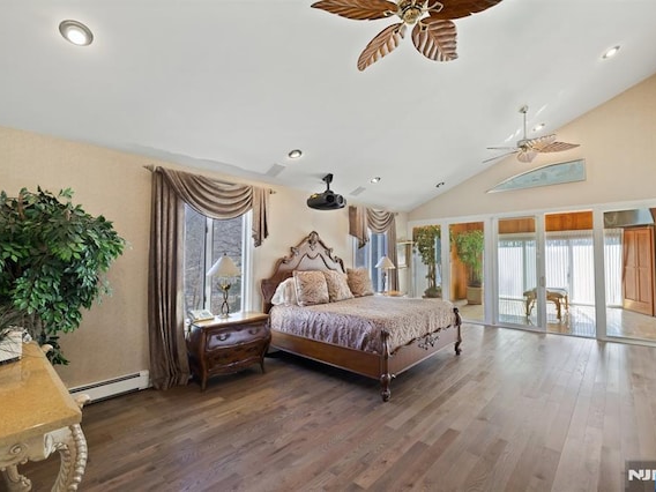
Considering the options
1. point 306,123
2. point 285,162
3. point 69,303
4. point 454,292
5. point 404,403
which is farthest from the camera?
point 454,292

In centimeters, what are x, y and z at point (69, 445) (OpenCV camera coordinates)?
(-106, 82, 128)

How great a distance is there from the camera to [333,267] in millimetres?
5500

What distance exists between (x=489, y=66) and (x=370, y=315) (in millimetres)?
3058

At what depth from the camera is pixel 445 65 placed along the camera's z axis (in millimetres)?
3259

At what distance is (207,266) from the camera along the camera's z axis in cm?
391

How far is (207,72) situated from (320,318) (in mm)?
2695

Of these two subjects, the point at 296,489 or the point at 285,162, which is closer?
the point at 296,489

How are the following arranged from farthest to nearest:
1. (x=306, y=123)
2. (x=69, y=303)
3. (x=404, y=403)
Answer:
(x=306, y=123) > (x=404, y=403) > (x=69, y=303)

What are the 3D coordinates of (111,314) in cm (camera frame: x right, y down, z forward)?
(-215, 68, 310)

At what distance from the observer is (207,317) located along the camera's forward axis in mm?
3482

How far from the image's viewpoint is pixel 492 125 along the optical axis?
467 cm

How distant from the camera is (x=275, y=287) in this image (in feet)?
14.6

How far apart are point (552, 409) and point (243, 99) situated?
4063mm

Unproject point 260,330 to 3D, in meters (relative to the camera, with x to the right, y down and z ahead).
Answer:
(-0.80, 1.00, 3.67)

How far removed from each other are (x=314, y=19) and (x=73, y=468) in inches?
119

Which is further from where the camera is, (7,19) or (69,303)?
(69,303)

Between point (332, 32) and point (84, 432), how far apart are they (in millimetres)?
3771

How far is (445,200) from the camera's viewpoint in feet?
22.7

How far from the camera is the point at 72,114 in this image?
8.79 ft

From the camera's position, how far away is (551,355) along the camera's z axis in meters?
4.31

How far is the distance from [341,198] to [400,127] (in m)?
1.25

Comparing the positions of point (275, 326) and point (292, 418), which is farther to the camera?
point (275, 326)
